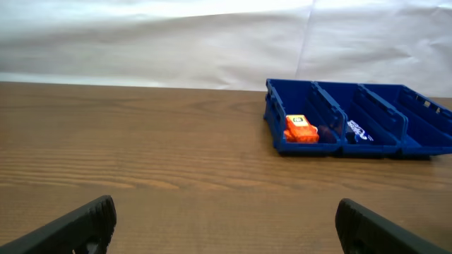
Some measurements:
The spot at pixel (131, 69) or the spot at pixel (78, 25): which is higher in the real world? the spot at pixel (78, 25)
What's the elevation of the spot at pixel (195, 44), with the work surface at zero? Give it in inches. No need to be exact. about 5 inches
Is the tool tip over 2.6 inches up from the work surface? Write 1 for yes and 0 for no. 1
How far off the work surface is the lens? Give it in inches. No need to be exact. about 10 inches
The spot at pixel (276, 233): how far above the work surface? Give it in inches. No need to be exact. about 0 inches
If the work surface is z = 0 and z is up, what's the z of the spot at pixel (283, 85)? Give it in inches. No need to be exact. about 3 inches
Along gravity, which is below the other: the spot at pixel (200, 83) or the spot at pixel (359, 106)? the spot at pixel (200, 83)
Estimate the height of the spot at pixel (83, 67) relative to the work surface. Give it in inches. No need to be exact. about 2 inches
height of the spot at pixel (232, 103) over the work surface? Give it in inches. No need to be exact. about 0 inches
